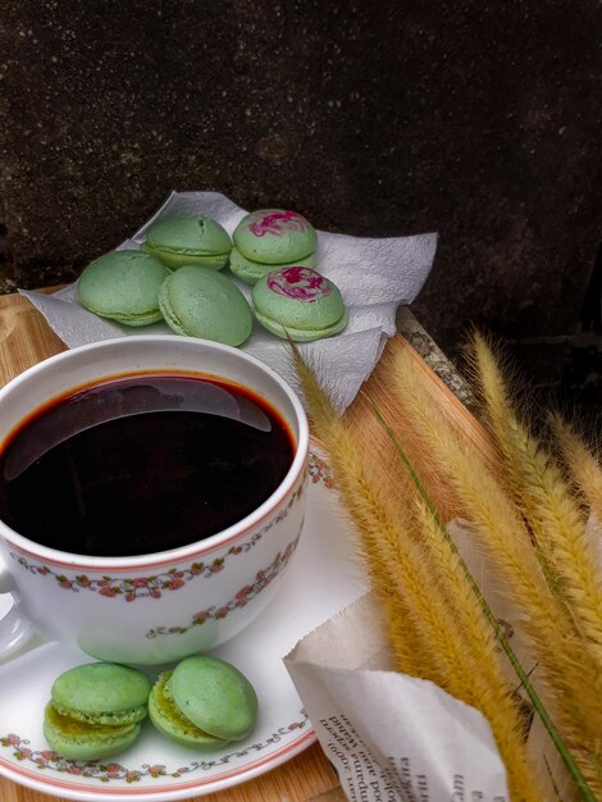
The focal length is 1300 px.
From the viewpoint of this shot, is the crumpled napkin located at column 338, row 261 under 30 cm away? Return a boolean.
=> False
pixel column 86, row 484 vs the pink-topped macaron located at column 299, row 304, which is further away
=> The pink-topped macaron located at column 299, row 304.
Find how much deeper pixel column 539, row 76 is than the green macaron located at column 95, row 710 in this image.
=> 24.2 cm.
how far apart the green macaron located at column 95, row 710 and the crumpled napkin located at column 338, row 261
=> 26.9 cm.
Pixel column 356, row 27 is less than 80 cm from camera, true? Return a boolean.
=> True
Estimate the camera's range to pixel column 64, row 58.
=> 53.9 cm.
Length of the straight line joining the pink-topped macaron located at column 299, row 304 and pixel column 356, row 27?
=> 12.7 cm.
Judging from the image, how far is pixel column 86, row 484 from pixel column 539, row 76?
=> 34.0 cm.
